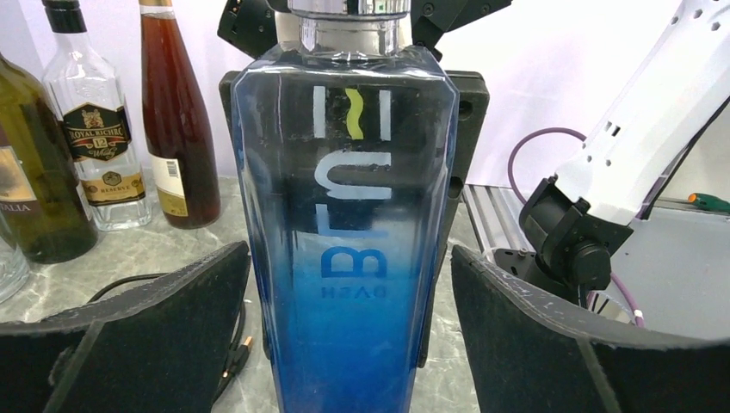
Question: Say whether the surface at (468, 256) is located less than 10 cm from the camera that shot this. Return a boolean.
Answer: False

Question: Say whether the surface at (89, 314) is located less than 4 cm from the camera that shot this. Return a boolean.
Answer: False

Question: Say whether the surface at (671, 360) is located less than 2 cm from the camera that shot this. Return a boolean.
Answer: False

Question: Say whether the surface at (383, 332) is located less than 5 cm from the camera that shot this. Return a boolean.
Answer: False

Question: Say whether the surface at (629, 286) is located less than 36 cm from the camera that shot this. Return a boolean.
Answer: False

